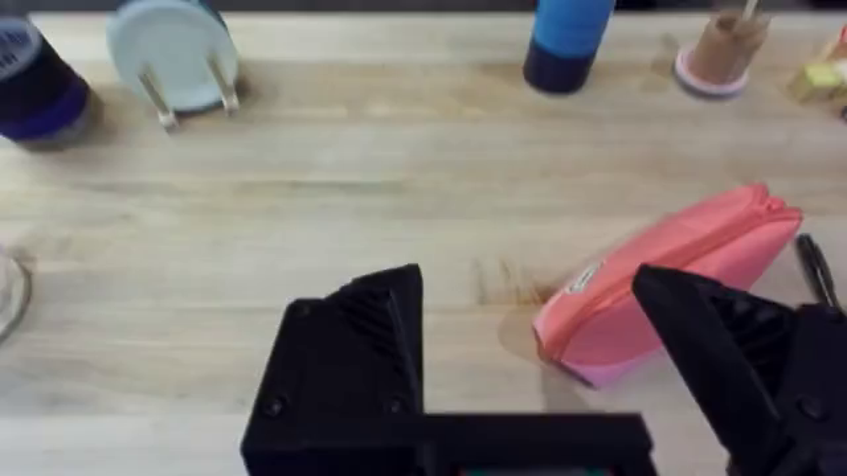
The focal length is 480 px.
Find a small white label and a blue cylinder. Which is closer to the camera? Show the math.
Small white label: at (577, 284), depth: about 39.0 cm
Blue cylinder: at (572, 20), depth: about 47.3 cm
Compare the depths: 39.0 < 47.3
Closer to the camera: small white label
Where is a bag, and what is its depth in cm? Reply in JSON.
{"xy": [721, 239], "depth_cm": 36.2}
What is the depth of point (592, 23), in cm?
47.5
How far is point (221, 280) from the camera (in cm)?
43.9
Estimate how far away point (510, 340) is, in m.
0.412
